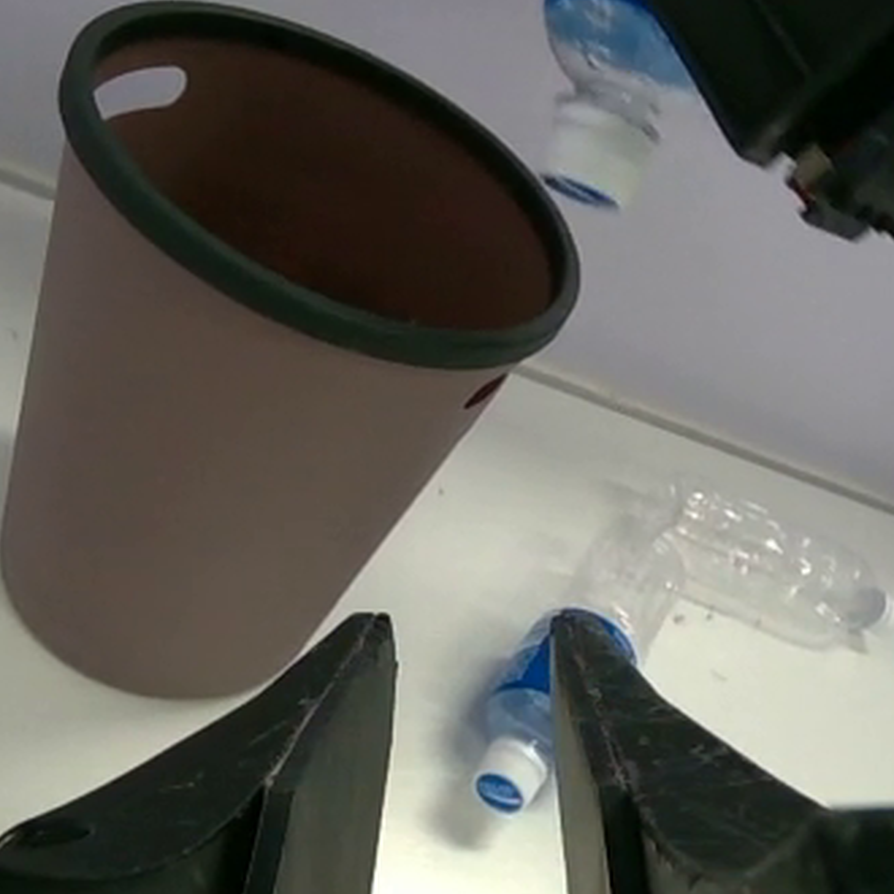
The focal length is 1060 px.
> Does the bottle at 624,69 lie on the left-hand or right-hand side of the gripper?
right
> Distance of the bottle at 624,69 from the lens?
approx. 29.9 centimeters
